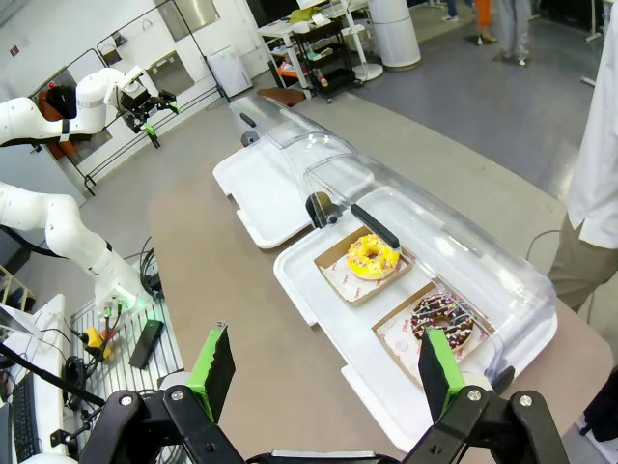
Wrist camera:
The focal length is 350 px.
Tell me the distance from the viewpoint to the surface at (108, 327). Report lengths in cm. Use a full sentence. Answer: In camera coordinates, the surface at (108, 327) has a depth of 91 cm.
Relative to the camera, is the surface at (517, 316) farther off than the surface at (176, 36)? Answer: No
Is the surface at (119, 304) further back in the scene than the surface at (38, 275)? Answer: No
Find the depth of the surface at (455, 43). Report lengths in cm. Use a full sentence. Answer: The photo places the surface at (455, 43) at a depth of 318 cm.
